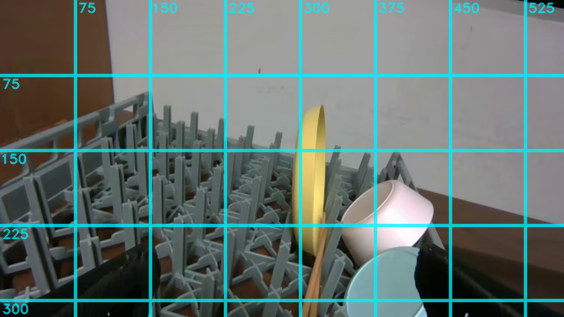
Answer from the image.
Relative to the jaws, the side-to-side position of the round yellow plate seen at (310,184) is 0.025 meters right.
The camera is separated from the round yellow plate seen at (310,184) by 0.271 meters.
